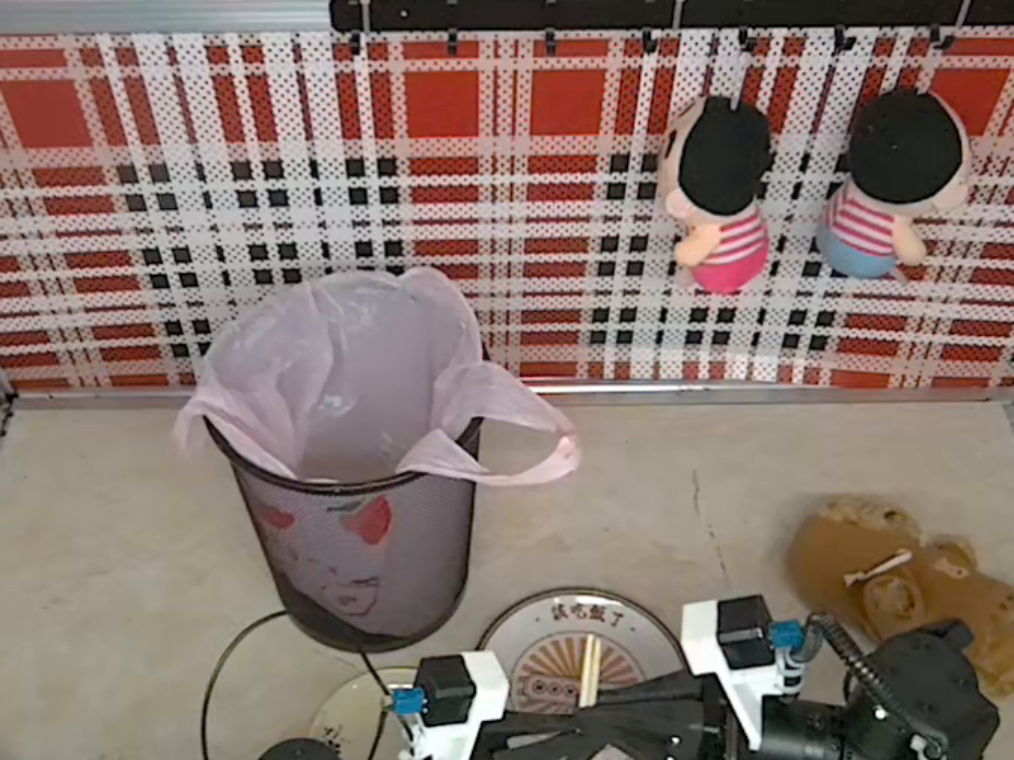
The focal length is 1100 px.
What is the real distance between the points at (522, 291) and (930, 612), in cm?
53.7
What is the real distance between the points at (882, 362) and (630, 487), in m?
0.35
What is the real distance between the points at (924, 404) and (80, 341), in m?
0.95
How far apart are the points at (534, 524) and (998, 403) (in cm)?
56.3
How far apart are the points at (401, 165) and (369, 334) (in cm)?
21.0
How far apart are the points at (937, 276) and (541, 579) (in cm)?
54.3
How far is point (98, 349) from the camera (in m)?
1.24
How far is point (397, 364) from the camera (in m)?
0.97
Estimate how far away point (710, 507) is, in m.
1.15
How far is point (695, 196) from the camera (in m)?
0.97
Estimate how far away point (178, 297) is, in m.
1.19
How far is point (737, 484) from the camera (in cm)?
115.7
